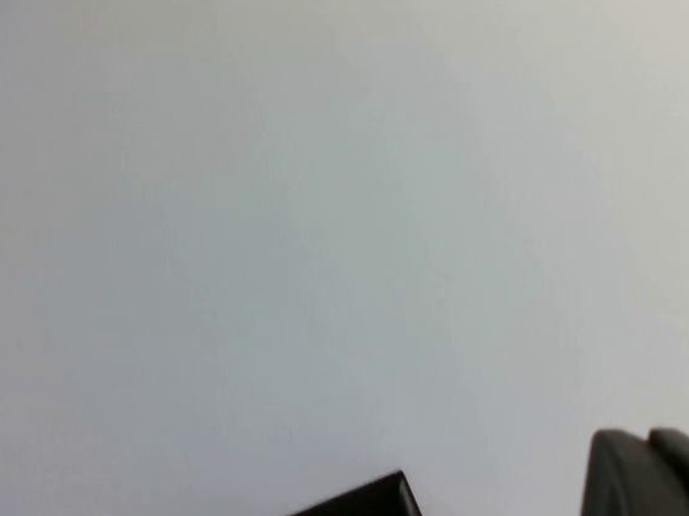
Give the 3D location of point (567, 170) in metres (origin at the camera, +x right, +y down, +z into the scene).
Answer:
(0.177, -0.069, 0.597)

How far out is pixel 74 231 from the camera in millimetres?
628

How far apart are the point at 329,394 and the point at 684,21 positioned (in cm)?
40.9

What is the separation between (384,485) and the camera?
1.903 ft

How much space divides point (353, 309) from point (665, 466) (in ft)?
1.652

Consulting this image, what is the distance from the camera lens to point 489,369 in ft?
1.922

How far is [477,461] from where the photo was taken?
0.580 meters

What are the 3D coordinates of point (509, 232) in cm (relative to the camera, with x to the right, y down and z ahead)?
(13.2, -2.1, 59.6)

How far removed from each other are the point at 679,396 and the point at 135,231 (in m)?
0.453

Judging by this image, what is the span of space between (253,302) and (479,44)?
28.0 centimetres

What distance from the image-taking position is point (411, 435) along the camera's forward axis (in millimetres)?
586

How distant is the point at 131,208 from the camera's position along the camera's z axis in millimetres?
626

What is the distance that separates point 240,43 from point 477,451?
0.387 m

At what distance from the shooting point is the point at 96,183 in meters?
0.631

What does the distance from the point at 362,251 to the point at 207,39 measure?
222 millimetres

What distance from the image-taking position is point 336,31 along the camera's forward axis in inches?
24.70

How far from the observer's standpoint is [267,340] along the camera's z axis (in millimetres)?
605

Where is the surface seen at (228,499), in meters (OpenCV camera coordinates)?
(-0.093, 0.195, 0.595)
